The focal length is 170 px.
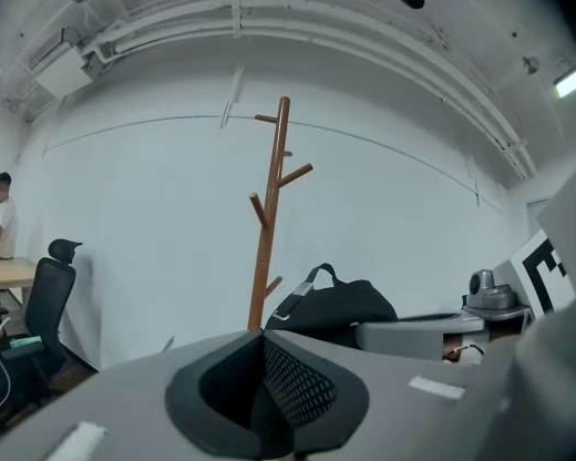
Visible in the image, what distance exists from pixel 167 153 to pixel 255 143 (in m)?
0.590

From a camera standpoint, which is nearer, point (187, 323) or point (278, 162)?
point (278, 162)

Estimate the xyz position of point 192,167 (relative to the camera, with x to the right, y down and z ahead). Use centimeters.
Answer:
(-58.1, -40.5, 91.7)

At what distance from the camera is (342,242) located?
0.966 m

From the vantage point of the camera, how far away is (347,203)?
1008 mm

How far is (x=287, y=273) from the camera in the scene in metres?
0.892

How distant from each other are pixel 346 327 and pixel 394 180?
1271 mm

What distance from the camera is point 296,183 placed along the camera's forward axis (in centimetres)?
98.1

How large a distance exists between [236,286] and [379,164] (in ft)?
4.012

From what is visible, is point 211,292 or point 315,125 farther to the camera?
point 315,125

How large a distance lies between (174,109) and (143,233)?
958 mm

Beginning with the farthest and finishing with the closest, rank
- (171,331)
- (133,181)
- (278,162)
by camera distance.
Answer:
1. (133,181)
2. (171,331)
3. (278,162)

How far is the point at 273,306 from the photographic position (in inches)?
33.52

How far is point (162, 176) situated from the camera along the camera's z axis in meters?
0.883

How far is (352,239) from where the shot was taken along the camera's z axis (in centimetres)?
97.8

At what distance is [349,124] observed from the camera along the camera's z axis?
1114 millimetres

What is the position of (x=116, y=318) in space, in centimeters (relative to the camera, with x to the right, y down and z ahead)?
(-117.1, 58.7, 69.9)

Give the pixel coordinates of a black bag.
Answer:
(340,304)
